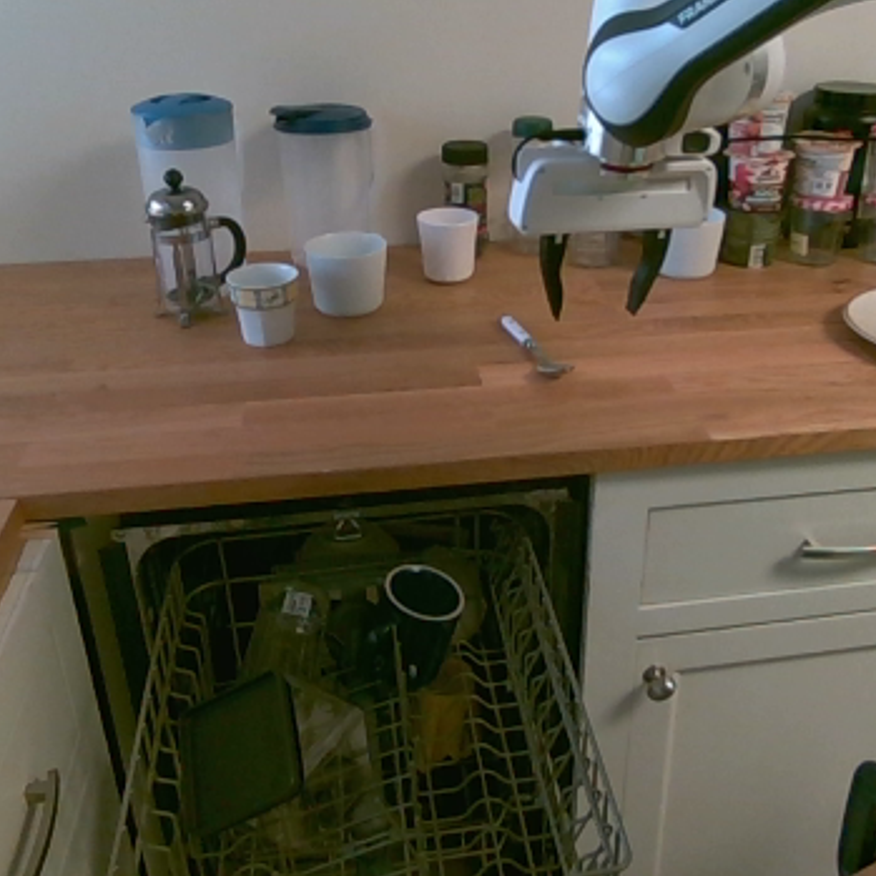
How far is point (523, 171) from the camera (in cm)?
92.0
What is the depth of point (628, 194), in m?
0.95
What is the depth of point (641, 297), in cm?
102.1
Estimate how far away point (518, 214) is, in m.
0.93
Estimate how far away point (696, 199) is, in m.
0.97
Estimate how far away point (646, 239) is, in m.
0.99
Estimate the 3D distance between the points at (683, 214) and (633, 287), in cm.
9.5
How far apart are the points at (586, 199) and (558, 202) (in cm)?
2.7
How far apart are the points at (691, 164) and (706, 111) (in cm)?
16.2
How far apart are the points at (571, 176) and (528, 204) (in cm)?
4.6
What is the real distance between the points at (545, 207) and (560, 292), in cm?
9.9
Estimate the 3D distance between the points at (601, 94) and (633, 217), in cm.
21.6
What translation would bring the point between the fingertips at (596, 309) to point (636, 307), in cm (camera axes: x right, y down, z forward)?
4.1, -0.2, -0.1
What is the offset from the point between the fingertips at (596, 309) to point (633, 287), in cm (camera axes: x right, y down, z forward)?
3.9, -2.3, 0.1
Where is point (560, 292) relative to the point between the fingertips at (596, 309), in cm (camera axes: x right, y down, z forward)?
-3.9, -1.5, -3.6
